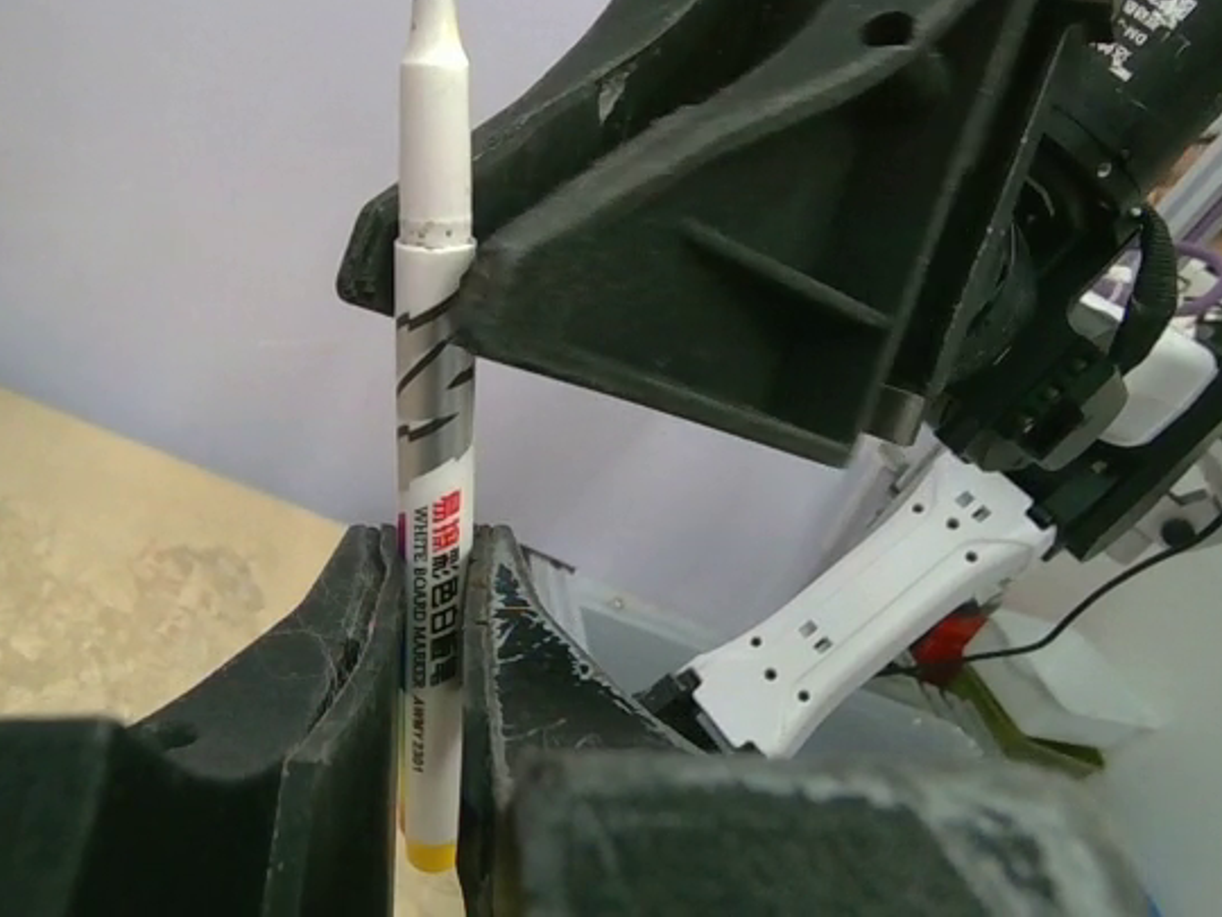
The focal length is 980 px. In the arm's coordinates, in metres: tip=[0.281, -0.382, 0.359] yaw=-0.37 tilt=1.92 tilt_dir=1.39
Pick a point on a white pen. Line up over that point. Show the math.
White pen: at (435, 399)
Spot straight below the gripper: (443, 541)
Error right in the picture ≈ -0.015 m
Error up in the picture ≈ -0.019 m (as if seen from straight overhead; perspective puts the point's pixel above the landing spot)
Picture right, in the arm's axes = (cos(yaw), sin(yaw)) = (cos(-0.37), sin(-0.37)) = (0.932, -0.362)
Picture up, in the arm's axes = (-sin(yaw), cos(yaw)) = (0.362, 0.932)
Move = error right × picture right + error up × picture up = -0.015 × (0.932, -0.362) + (-0.019) × (0.362, 0.932) = (-0.021, -0.012) m
Target = tip + move = (0.281, -0.382) + (-0.021, -0.012) = (0.260, -0.394) m
Distance to move = √((-0.021)² + (-0.012)²) = 0.024 m
Already lined up (within 0.02 m)? 0.024 ≥ 0.02, so no
